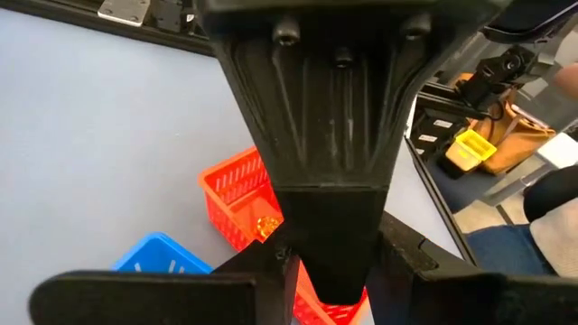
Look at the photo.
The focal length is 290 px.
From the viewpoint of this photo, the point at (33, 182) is 23 cm away.
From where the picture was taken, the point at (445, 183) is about 98 cm away.
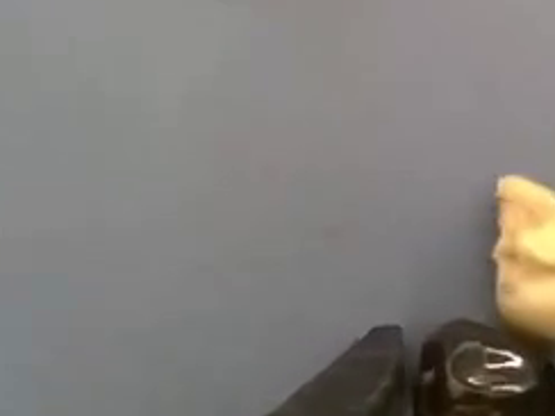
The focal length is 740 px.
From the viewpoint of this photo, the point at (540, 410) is 9 cm away.
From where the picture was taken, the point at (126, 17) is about 12 cm away.
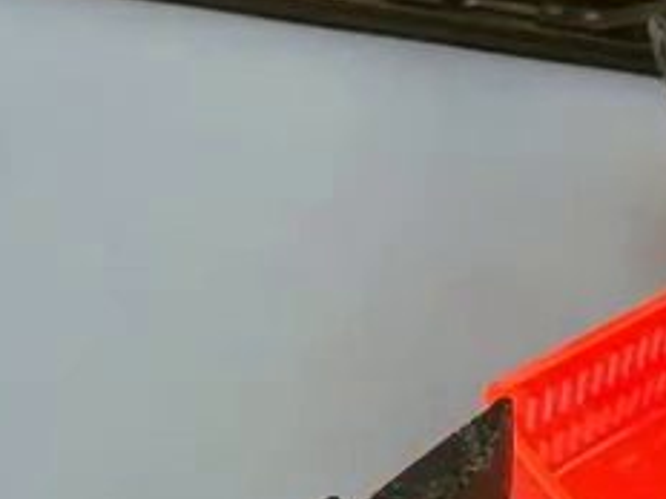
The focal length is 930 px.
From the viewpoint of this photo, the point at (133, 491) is 32 cm away.
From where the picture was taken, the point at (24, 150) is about 43 cm away.
